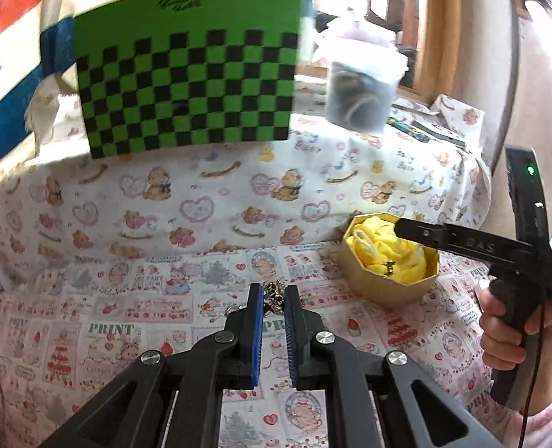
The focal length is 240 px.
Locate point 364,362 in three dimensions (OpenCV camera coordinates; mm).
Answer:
(30, 45, 65)

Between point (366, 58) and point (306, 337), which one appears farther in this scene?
point (366, 58)

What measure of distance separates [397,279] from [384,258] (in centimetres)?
4.2

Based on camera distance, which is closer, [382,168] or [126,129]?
[126,129]

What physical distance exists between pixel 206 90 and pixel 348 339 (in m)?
0.24

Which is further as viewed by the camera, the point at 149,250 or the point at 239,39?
the point at 149,250

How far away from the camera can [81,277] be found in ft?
0.71

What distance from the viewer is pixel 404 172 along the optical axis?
0.26 meters

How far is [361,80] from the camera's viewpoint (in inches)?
8.06

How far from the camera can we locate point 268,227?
0.911 feet

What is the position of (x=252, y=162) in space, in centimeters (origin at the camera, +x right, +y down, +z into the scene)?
(-2.2, -5.8, 22.0)

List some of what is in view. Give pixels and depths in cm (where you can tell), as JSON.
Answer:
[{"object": "clear tub", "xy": [361, 91]}, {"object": "printed cloth", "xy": [116, 320], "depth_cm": 18.3}, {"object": "striped bag", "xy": [4, 64]}]

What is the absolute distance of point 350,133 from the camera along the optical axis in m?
0.23

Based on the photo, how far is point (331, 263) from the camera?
0.28 meters

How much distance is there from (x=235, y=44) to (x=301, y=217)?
7.69 inches

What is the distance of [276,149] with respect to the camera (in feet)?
0.71

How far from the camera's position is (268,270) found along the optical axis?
26.4 cm
